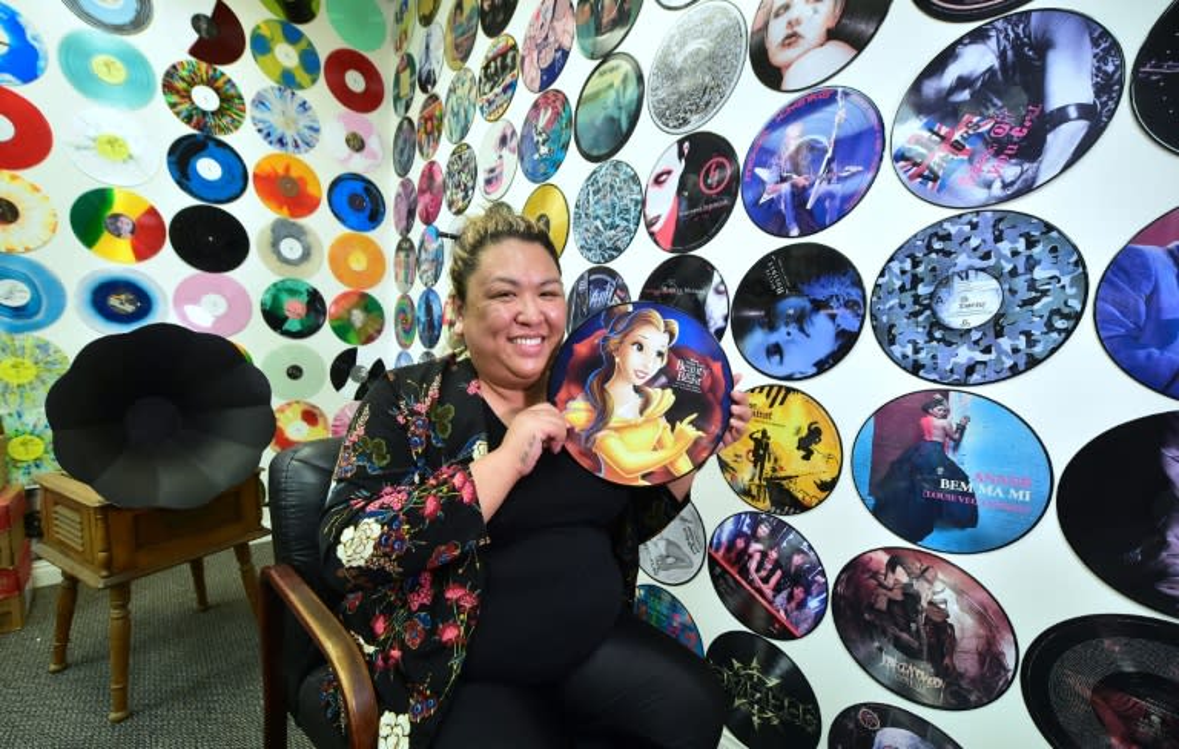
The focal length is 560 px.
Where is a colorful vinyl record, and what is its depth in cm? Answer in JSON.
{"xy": [1006, 108], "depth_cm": 73.1}
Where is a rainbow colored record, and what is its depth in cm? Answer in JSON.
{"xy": [117, 224], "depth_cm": 160.0}
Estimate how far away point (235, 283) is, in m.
1.791
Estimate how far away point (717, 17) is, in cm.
100.1
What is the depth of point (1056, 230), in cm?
70.7
